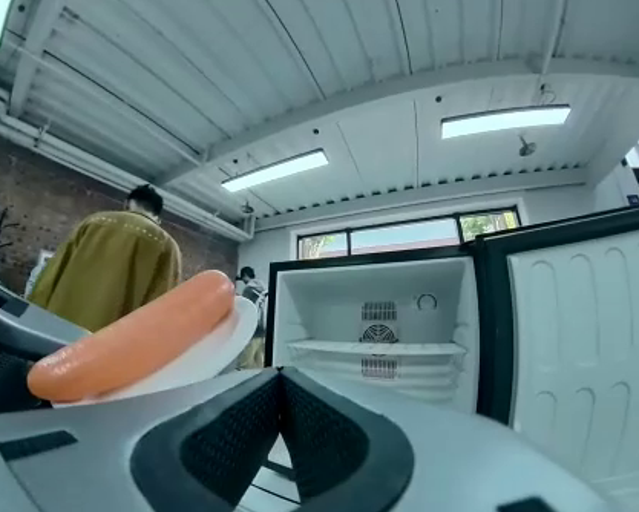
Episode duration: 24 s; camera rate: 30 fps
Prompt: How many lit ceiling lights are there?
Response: Two lights

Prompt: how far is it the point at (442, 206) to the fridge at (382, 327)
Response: 3.19m.

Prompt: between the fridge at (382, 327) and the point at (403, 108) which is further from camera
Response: The point at (403, 108).

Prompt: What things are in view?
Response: An open fridge, a sausage-shaped object on something white, two people, ceiling lights, a window and a gripper are in view.

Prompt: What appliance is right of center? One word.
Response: Fridge

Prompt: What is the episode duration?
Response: The episode duration is 24 s.

